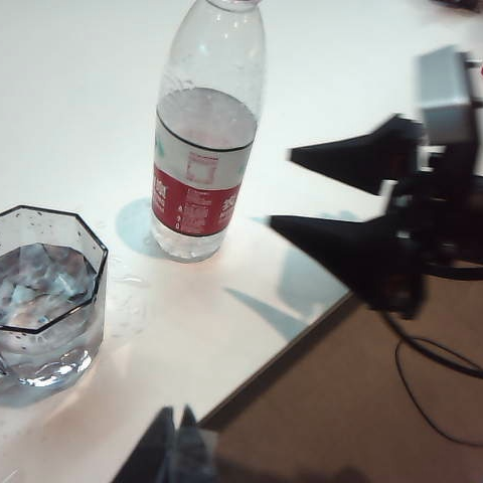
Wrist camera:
[request] How far is the bottle at x=208, y=106 from the end of the gripper fingers, in cm? Just the number.
[reply] 21.1
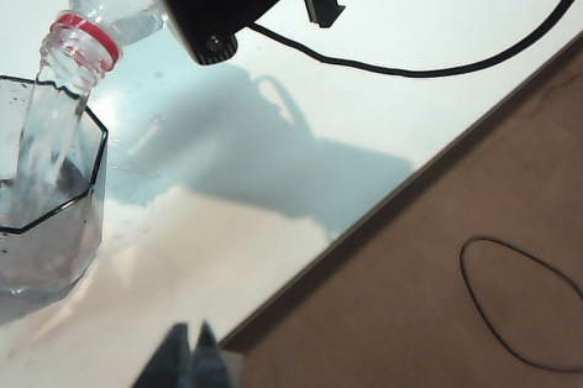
[request] How far is the bottle at x=114, y=11 from the end of the gripper fingers, in cm? Just the number.
[reply] 18.4
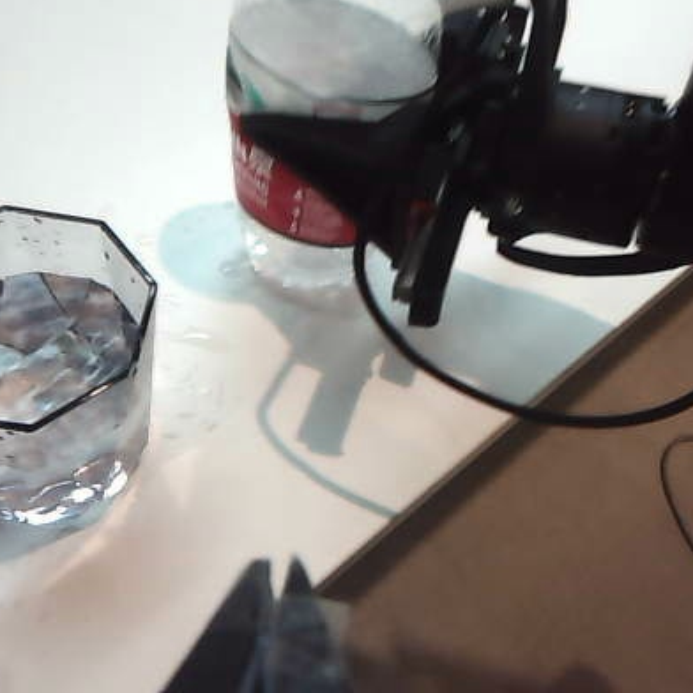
[request] How far is the bottle at x=333, y=25 from the end of the gripper fingers, in cm? Just the number.
[reply] 21.2
